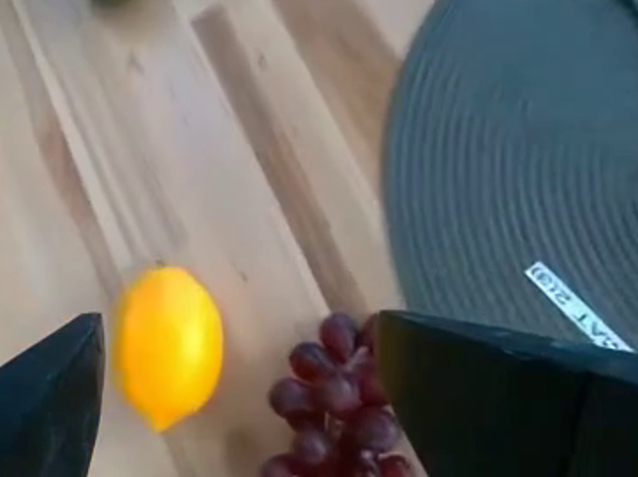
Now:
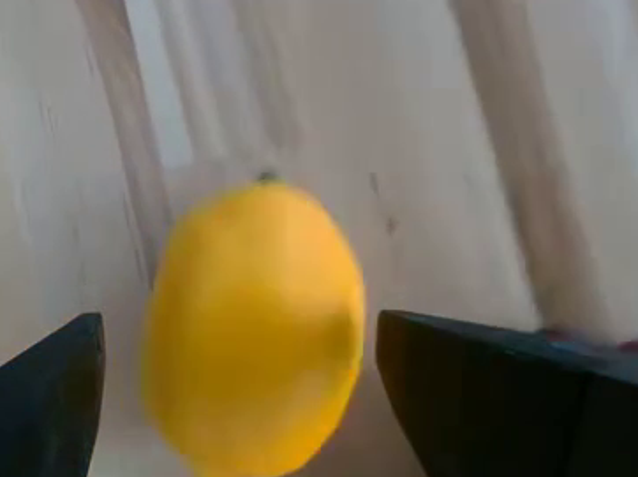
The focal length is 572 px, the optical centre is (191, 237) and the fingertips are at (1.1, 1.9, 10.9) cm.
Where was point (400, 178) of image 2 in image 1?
[245, 252]
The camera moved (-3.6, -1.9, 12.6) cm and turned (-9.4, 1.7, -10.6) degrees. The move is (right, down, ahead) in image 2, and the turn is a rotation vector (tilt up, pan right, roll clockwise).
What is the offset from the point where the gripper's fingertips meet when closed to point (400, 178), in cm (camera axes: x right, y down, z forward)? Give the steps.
Same point in image 1: (245, 252)
Lens distortion: small
Without the rotation = (245, 252) rotated by (9.4, -1.7, 10.6) degrees = (233, 166)
Parallax in x = 233 - 400 = -167 px
Pixels from centre = 233 - 191 = 42 px
Depth = (focal length * move right - pixels from centre * move ahead) / parallax = (572 * (-3.6) - 42 * 12.6) / (-167) = (-2059.2 - 529.2) / (-167) = -2588.4 / (-167) = 15.5 cm
Right of the camera = (x - centre x) * depth / focal length = (400 - 191) * 15.5 / 572 = 5.7 cm
Down from the camera = (y - centre y) * depth / focal length = (178 - 237) * 15.5 / 572 = -1.6 cm
Offset = (right, down, depth) - fingertips = (5.7, -1.6, 15.5) - (1.1, 1.9, 10.9) = (4.6, -3.5, 4.6) cm
Would the fingertips close on that exact spot? no
